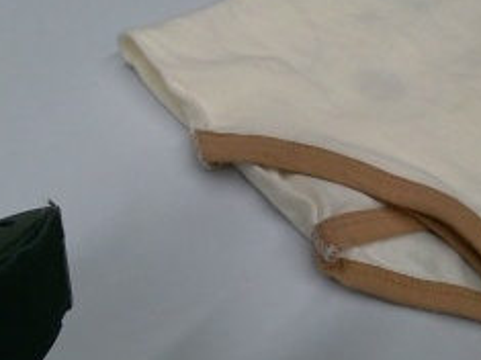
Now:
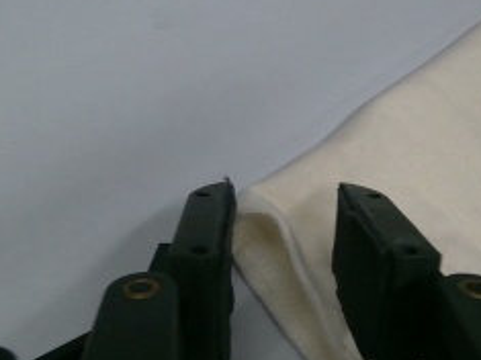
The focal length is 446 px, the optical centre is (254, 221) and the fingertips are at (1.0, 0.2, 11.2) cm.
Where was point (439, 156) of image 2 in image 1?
[272, 21]
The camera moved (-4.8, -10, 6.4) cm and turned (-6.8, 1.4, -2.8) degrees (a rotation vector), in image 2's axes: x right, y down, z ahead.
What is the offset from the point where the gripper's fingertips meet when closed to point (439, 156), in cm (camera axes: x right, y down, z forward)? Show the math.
Same point in image 1: (272, 21)
Lens distortion: small
Corrected for the turn = (272, 21) rotated by (6.8, -1.4, 2.8) degrees = (274, -45)
Disparity in y = -45 - 156 = -201 px
Pixels from centre = -45 - 221 = -266 px
Depth = (focal length * move down - pixels from centre * move ahead) / disparity = (446 * (-10) - (-266) * 6.4) / (-201) = (-4460 - (-1702.4)) / (-201) = -2757.6 / (-201) = 13.7 cm
Right of the camera = (x - centre x) * depth / focal length = (439 - 254) * 13.7 / 446 = 5.7 cm
Down from the camera = (y - centre y) * depth / focal length = (156 - 221) * 13.7 / 446 = -2.0 cm
Offset = (right, down, depth) - fingertips = (5.7, -2.0, 13.7) - (1.0, 0.2, 11.2) = (4.7, -2.2, 2.5) cm
Is that point where the fingertips would close? no
